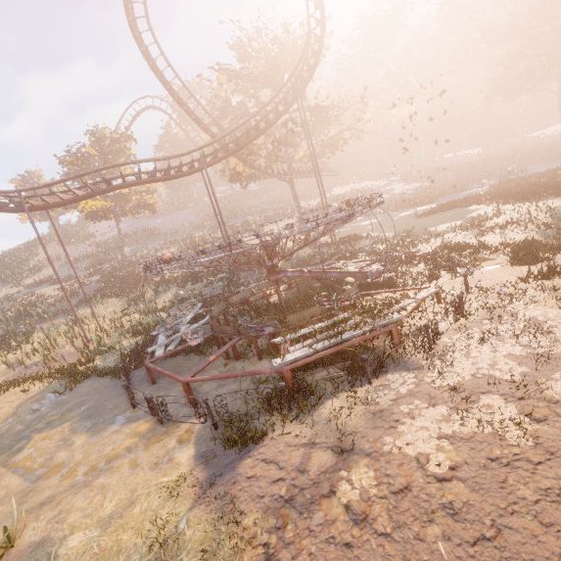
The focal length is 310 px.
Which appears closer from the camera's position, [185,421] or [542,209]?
[185,421]

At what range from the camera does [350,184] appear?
6117cm

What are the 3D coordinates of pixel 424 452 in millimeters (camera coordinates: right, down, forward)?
(2367, 2836, 5054)

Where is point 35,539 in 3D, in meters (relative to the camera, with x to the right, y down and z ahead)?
(-4.61, 4.89, 5.83)

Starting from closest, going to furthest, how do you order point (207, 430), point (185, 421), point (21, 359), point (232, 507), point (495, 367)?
point (232, 507), point (495, 367), point (207, 430), point (185, 421), point (21, 359)

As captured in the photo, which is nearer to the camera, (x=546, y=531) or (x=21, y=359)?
(x=546, y=531)

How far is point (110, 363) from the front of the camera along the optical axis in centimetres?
1551

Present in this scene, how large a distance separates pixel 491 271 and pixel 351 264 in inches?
254

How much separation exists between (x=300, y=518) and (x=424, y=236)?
62.1 feet

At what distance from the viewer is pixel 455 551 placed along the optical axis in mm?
3764

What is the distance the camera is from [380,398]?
21.8 ft

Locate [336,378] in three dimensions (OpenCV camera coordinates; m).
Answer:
(1.40, 2.46, 7.77)

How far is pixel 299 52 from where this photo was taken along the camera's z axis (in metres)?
29.8

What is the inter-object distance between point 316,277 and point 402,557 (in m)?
10.6

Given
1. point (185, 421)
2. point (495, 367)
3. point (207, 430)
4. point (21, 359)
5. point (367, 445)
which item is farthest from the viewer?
point (21, 359)

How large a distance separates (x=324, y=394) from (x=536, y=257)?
1096cm

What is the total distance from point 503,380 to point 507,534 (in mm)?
3147

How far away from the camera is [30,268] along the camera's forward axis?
151ft

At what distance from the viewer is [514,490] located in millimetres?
4138

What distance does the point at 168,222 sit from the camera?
194ft

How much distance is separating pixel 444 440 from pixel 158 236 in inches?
2061

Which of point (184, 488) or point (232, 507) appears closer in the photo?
point (232, 507)

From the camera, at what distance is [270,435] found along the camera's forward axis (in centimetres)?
663
